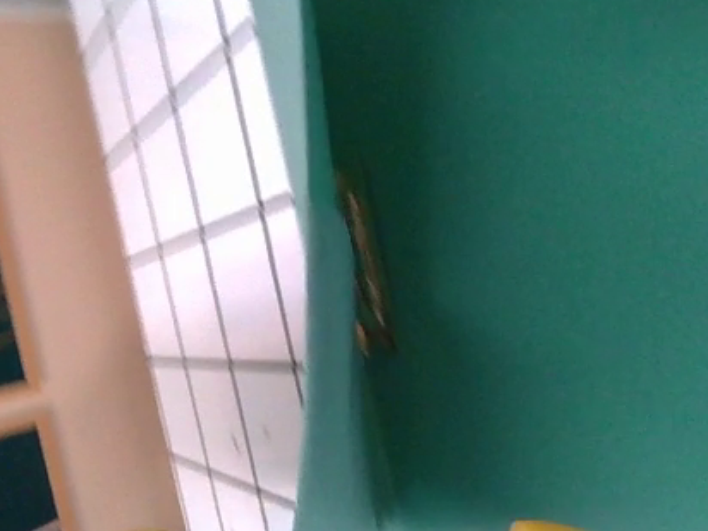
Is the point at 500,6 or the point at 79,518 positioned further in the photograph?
the point at 79,518

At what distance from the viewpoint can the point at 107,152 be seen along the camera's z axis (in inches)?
25.83

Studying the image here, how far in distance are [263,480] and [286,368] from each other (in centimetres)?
11.4

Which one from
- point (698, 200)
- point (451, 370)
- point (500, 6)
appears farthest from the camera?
point (451, 370)

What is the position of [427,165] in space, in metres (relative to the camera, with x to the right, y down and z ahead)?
(0.031, -0.042, 0.292)

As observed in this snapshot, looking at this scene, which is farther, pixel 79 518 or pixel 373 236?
pixel 79 518

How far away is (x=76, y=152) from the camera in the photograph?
2.324 ft

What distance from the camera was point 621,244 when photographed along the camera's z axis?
223mm

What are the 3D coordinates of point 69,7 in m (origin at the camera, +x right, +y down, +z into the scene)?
(-0.292, -0.264, 0.698)

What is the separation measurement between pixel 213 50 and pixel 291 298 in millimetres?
166

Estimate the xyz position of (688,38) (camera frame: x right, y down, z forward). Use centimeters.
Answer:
(9.3, -6.3, 19.6)

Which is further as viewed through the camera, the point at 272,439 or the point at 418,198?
the point at 272,439

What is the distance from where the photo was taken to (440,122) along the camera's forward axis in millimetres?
281

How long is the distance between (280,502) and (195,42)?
0.323 m

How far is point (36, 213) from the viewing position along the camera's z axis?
0.682 meters

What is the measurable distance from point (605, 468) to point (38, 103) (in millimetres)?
660

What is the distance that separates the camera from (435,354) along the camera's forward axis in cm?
30.8

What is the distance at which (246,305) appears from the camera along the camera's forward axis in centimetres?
46.4

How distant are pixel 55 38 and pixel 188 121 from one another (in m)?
0.326

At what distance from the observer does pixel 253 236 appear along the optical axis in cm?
43.5

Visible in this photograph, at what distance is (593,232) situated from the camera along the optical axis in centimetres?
23.0

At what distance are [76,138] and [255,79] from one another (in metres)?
0.391

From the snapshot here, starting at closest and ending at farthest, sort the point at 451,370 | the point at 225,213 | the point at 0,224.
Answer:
the point at 451,370 < the point at 225,213 < the point at 0,224
